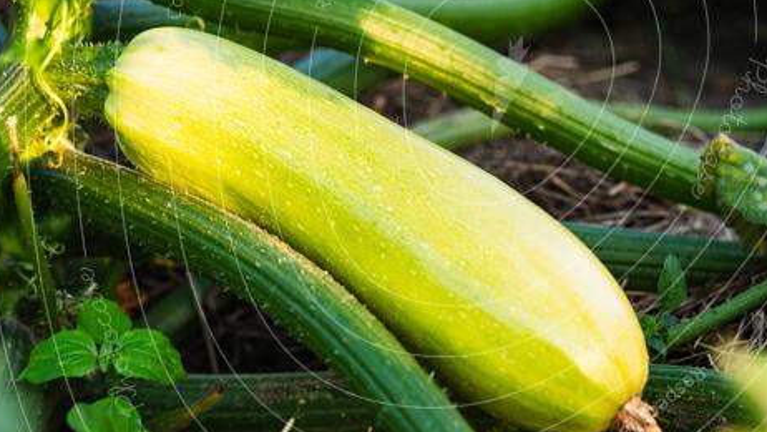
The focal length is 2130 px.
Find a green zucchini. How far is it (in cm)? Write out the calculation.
Position in the image: (389, 228)
Edge pixels: (125, 54), (638, 392)
Apparent size = √((638 - 125)² + (392 - 54)²) = 614 px
Real size ≈ 19.7 cm
Distance = focal length · real size / apparent size = 2130 · 19.7 / 614 = 68.3 cm
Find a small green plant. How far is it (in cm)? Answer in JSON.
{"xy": [112, 363], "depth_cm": 67.0}
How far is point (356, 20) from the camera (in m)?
0.744
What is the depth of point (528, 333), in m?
0.664
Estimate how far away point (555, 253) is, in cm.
67.7
